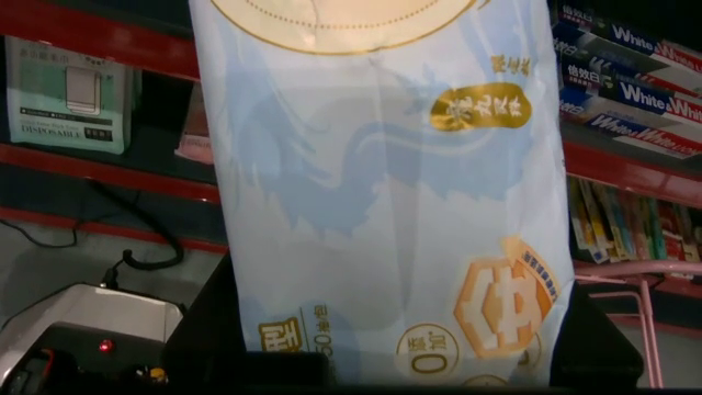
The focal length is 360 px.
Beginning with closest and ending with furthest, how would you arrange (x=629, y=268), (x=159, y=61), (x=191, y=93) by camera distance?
(x=159, y=61) → (x=629, y=268) → (x=191, y=93)

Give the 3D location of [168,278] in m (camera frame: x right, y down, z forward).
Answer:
(-0.545, 0.246, 1.105)

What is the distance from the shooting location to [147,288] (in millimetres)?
1091

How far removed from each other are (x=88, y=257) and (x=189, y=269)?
28.5 cm

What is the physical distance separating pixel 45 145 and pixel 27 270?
61.3 cm

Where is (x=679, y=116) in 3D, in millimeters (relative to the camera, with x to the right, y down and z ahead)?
(336, -82, 364)

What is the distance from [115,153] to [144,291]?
58.3cm

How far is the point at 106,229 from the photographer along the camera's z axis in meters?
1.047

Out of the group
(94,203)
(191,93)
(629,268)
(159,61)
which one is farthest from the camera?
(94,203)

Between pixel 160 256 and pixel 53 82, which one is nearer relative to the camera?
pixel 53 82

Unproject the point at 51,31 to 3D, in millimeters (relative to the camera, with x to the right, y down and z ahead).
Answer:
(-260, -147, 320)

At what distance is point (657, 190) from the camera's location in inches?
16.77

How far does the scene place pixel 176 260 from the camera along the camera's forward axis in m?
1.112

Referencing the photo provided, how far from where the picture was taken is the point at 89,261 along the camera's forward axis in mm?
1068

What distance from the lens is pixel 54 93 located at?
2.071ft

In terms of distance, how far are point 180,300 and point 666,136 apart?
1172 millimetres

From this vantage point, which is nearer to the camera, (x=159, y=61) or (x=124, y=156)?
(x=159, y=61)

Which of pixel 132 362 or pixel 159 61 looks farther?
pixel 132 362

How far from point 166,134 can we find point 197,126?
0.071m

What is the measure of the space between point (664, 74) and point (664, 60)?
0.016 meters

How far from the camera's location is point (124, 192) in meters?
1.004

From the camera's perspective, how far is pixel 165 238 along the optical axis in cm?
107.2

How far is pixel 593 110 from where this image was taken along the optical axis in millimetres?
364
